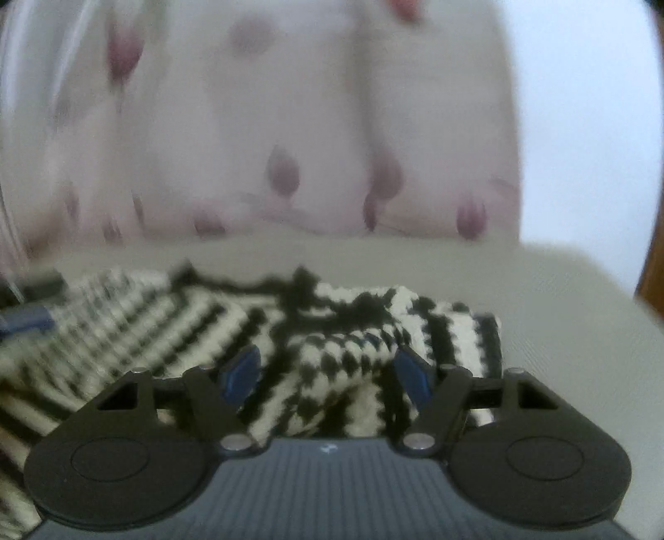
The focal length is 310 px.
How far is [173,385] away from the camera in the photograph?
78 mm

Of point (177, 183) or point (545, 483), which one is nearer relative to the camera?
point (545, 483)

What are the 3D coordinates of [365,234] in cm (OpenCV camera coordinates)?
(5.8, -7.2, 49.4)

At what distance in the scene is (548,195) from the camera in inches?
16.48

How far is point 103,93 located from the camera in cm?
39.7

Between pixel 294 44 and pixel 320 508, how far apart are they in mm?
502

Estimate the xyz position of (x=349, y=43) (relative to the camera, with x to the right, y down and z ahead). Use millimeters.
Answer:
(29, -339, 353)

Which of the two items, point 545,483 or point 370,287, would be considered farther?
point 370,287

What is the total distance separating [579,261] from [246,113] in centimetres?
58.4

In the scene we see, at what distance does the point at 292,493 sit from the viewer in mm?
43

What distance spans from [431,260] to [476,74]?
28.6 centimetres

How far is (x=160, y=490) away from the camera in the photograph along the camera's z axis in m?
0.04

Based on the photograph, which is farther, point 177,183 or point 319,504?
point 177,183

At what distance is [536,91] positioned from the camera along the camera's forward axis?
1.126 ft

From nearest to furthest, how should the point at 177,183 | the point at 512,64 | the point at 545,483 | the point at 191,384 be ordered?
1. the point at 545,483
2. the point at 191,384
3. the point at 512,64
4. the point at 177,183

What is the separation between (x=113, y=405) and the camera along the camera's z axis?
0.214 ft

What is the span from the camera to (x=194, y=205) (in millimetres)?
488

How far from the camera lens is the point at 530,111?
1.184 ft

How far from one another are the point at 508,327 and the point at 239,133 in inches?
17.71

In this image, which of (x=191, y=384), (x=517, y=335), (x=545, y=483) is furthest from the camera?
(x=517, y=335)

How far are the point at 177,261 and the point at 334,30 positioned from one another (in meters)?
0.42

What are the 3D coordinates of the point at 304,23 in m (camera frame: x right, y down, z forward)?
(-0.036, -0.378, 0.343)

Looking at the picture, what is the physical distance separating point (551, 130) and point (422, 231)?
29.2 cm
